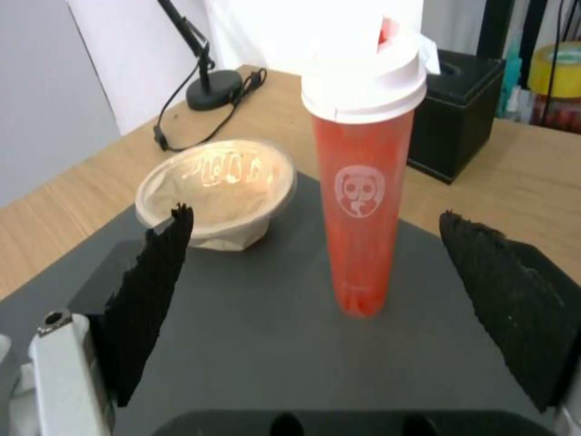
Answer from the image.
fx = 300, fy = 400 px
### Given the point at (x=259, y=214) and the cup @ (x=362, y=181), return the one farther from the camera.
the point at (x=259, y=214)

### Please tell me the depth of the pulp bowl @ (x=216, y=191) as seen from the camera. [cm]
42.0 cm

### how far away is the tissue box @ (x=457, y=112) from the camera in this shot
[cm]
36.8 cm

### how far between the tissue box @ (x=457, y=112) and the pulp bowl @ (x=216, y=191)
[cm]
32.8 cm

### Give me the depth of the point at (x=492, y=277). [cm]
9.2 cm

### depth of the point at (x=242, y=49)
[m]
0.897 m

